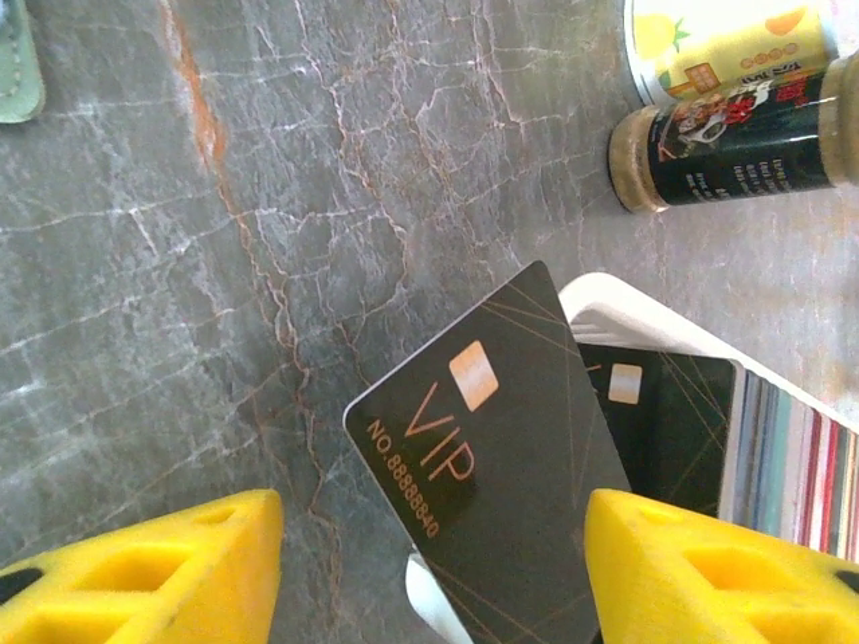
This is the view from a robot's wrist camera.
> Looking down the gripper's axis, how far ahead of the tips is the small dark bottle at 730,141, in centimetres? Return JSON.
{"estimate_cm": 10.1}
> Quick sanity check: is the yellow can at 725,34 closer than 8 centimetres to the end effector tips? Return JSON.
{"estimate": false}
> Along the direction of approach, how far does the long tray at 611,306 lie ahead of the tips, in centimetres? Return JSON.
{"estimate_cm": 4.7}
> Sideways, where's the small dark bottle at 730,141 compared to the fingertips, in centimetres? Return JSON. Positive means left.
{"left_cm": -9.1}
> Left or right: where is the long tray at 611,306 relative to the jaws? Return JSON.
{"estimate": "right"}
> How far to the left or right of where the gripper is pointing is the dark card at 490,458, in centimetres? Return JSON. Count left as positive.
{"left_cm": -1.0}
